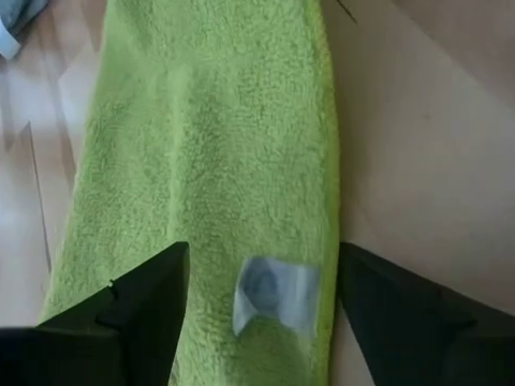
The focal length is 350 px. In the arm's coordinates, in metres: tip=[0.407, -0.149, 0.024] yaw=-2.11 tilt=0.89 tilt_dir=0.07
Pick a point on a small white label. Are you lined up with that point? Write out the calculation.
Small white label: pixel (274, 294)
Where the gripper would land if it went straight down: (278, 260)
Error right in the image ≈ -0.003 m
Error up in the image ≈ -0.011 m
Image right, in the arm's axes = (cos(yaw), sin(yaw)) = (cos(-2.11), sin(-2.11)) = (-0.513, -0.858)
Image up, in the arm's axes = (-sin(yaw), cos(yaw)) = (0.858, -0.513)
Move = error right * image right + error up * image up = -0.003 * (-0.513, -0.858) + (-0.011) * (0.858, -0.513) = (-0.008, 0.008) m
Target = tip + move = (0.407, -0.149) + (-0.008, 0.008) = (0.399, -0.141) m
Length of the move = sqrt((-0.008)^2 + 0.008^2) = 0.011 m
Lined up (within 0.02 m)? 0.011 < 0.02, so yes
